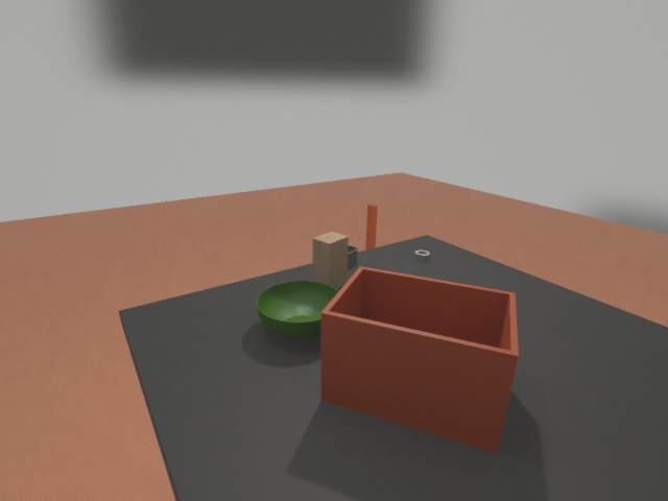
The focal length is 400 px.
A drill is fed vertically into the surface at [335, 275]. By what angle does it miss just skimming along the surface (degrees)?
0
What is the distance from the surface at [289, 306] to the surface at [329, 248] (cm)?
15
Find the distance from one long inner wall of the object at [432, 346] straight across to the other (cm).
15
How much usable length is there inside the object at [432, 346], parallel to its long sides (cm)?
23
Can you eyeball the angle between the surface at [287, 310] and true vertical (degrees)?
56
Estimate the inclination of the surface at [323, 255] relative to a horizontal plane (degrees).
90
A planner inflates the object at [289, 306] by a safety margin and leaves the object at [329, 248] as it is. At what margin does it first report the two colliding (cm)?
7
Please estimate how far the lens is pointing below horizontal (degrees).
22
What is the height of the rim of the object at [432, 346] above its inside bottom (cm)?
14
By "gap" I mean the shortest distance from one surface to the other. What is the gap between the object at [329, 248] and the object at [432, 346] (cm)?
19
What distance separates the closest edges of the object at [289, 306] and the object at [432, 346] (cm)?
3
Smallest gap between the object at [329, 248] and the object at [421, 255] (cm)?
25
